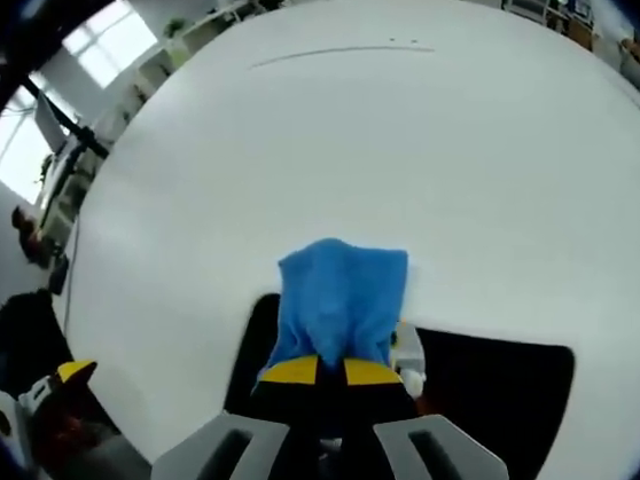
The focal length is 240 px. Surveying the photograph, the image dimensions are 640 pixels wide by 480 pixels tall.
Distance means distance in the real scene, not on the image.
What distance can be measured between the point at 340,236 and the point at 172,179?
0.231 meters

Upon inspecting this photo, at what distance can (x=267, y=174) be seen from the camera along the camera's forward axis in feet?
0.686

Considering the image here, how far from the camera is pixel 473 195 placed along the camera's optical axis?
15.1 centimetres

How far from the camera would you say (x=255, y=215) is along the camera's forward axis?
19.4 centimetres

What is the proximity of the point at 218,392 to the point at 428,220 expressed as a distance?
19.6 centimetres

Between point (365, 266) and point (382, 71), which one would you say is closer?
point (365, 266)

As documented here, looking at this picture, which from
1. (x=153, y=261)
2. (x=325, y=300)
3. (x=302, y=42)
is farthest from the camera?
(x=302, y=42)

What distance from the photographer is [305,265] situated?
4.72 inches

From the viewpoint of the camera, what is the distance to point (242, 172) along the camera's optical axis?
22.0 cm

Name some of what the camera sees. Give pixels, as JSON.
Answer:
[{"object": "dark mirror", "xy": [500, 387]}]

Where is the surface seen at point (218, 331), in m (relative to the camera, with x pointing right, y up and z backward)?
(-0.076, -0.069, -0.162)

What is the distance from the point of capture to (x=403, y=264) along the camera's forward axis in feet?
0.413

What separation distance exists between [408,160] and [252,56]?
0.419 meters

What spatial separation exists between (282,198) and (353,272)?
0.332 feet

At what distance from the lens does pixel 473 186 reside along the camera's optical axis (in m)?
0.154

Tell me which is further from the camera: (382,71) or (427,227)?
(382,71)

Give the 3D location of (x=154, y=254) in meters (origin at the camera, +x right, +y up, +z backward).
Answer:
(-0.177, -0.014, -0.215)

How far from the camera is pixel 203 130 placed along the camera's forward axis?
0.934 feet
